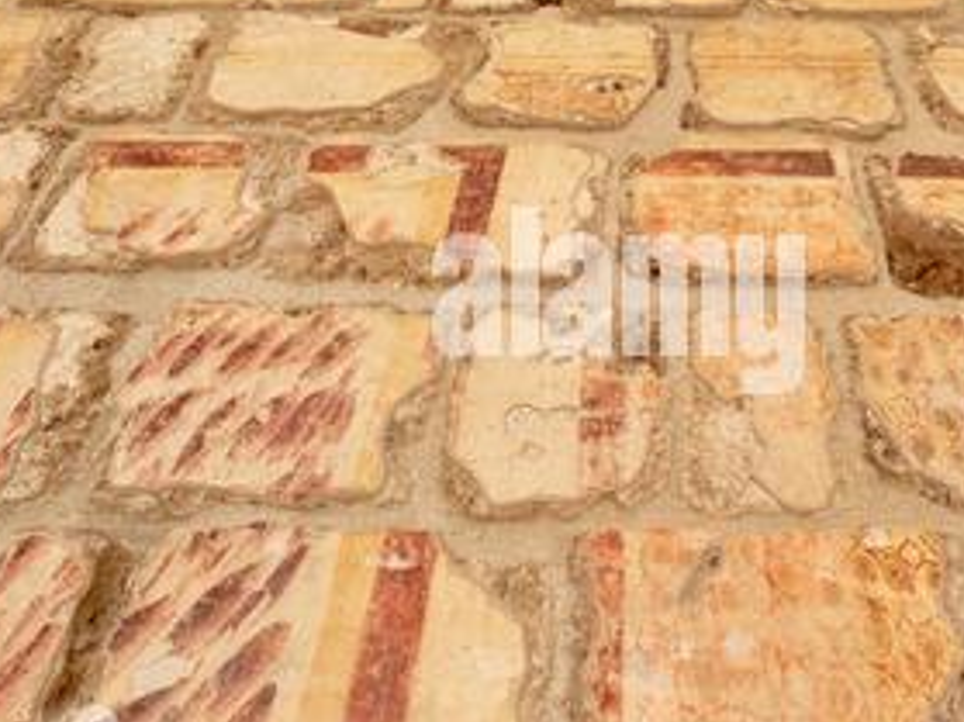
Depth estimate for the irregular stone fragment at x=309, y=682, please. Report lengths in centimetres. Roughly is fine. Answer in JSON. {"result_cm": 127}
